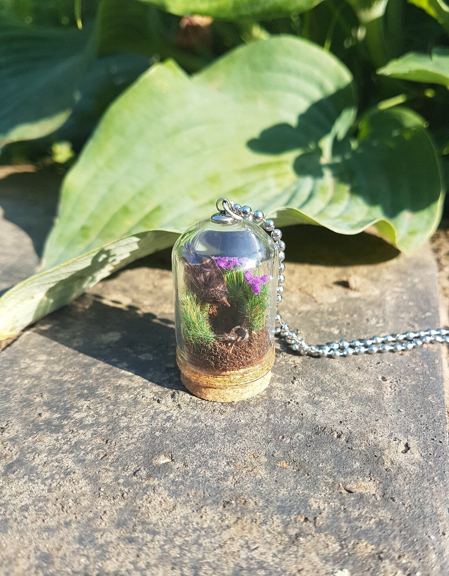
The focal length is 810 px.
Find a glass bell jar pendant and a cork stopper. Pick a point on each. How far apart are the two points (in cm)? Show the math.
Glass bell jar pendant: at (226, 306), depth ≈ 16.7 cm
Cork stopper: at (227, 380), depth ≈ 16.8 cm
Gap in the image plane ≈ 1.5 cm
Depth gap = 16.8 - 16.7 = 0.1 cm
Straight-line distance = sqrt(gap in the image plane^2 + depth gap^2) = sqrt(1.5^2 + 0.1^2) = 1.5 cm
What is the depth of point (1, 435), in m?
0.16
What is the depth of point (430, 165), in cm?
22.1
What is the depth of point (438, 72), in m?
0.20
